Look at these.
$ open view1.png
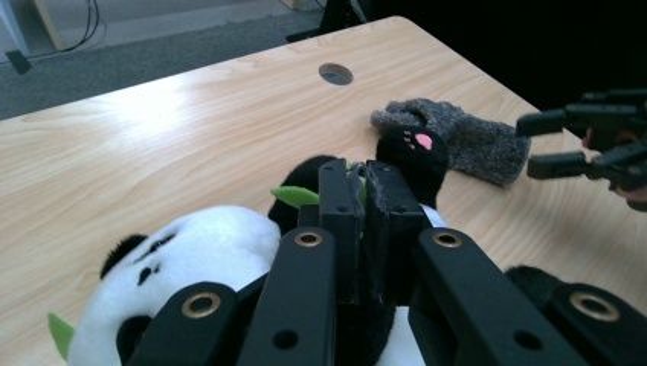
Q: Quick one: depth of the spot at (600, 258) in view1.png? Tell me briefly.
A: Depth: 35.9 centimetres.
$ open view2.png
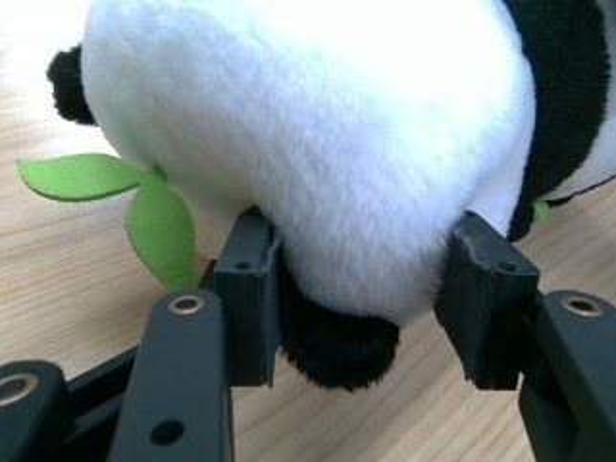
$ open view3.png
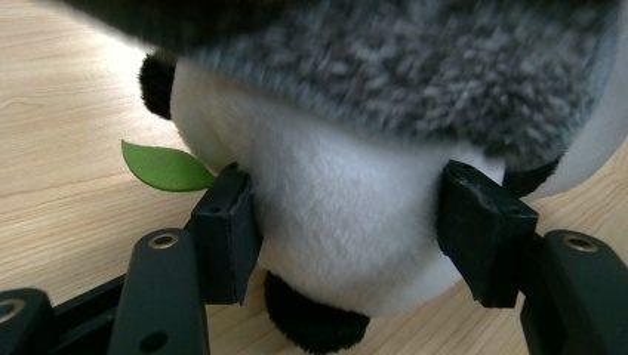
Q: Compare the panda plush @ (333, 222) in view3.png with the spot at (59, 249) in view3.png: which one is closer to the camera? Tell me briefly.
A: Closer: the panda plush @ (333, 222) in view3.png
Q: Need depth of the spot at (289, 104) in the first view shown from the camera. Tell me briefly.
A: Looks like 40.0 centimetres.
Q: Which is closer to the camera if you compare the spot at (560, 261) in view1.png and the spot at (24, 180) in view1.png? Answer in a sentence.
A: The nearer one is the spot at (24, 180) in view1.png.
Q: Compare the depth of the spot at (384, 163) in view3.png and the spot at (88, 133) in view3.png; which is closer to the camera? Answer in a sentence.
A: Pretty sure it's the spot at (384, 163) in view3.png.
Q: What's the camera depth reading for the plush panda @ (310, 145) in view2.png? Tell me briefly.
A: Maybe 7.8 centimetres.
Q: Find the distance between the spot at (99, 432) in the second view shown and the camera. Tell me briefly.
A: 6.1 centimetres, roughly.
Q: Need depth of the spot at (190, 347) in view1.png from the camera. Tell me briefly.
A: 5.0 centimetres or so.
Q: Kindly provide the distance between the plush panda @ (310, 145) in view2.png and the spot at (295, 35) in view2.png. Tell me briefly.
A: ~2.7 centimetres
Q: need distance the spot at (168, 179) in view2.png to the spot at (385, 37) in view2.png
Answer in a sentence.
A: It comes to 6.1 centimetres.
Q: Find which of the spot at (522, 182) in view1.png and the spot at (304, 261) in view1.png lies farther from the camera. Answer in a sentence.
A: The spot at (522, 182) in view1.png is further.
